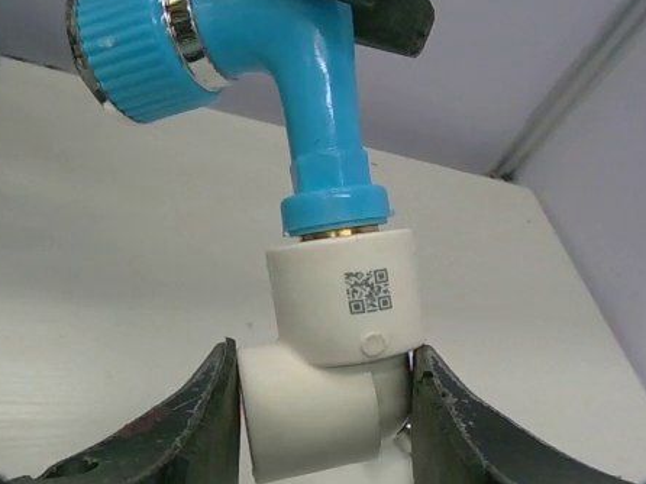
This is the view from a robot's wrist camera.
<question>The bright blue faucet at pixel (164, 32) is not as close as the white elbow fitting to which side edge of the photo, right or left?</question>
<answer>right</answer>
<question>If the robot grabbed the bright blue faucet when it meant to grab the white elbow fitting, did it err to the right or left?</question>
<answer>left</answer>
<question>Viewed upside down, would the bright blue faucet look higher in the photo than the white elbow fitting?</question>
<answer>no</answer>
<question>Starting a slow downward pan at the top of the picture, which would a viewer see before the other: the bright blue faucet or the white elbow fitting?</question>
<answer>the bright blue faucet</answer>
